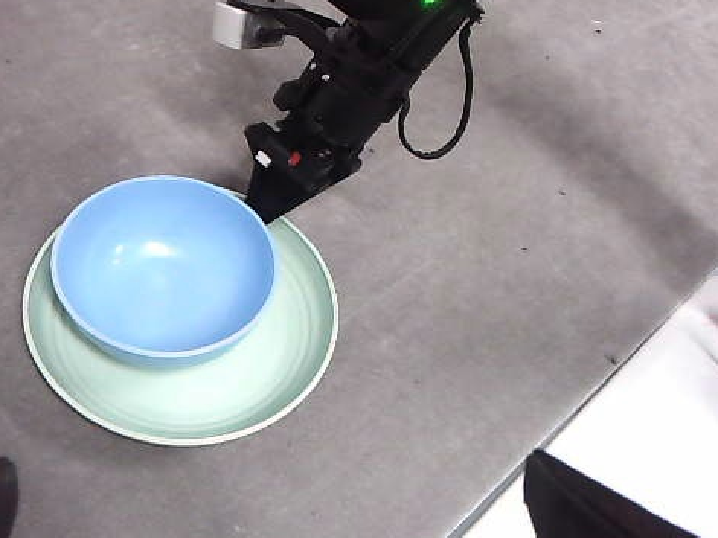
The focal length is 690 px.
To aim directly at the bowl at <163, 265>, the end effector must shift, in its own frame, down.
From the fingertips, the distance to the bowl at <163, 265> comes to 37.3 cm.
